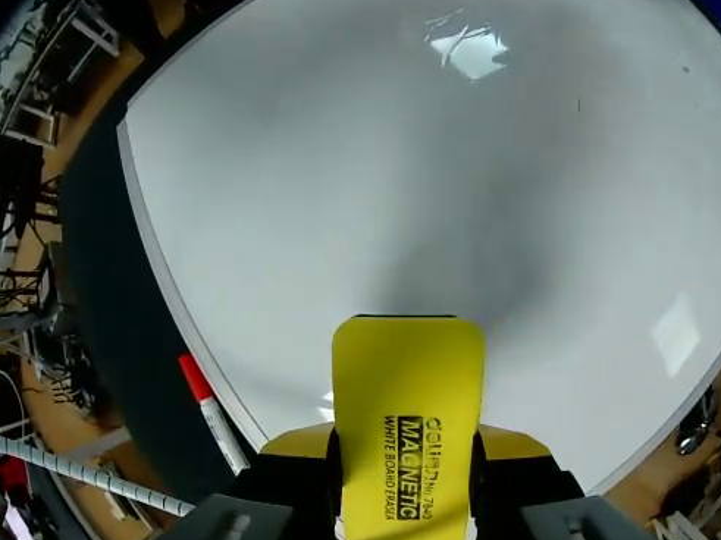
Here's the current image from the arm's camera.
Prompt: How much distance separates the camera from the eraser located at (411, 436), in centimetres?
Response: 8.2 centimetres

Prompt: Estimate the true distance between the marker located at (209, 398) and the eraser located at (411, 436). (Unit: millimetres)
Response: 181 millimetres

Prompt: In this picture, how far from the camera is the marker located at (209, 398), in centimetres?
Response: 19.9 centimetres

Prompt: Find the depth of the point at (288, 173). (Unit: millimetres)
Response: 199 millimetres

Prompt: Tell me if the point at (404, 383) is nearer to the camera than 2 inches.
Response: Nope

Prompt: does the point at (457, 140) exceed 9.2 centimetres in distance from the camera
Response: Yep

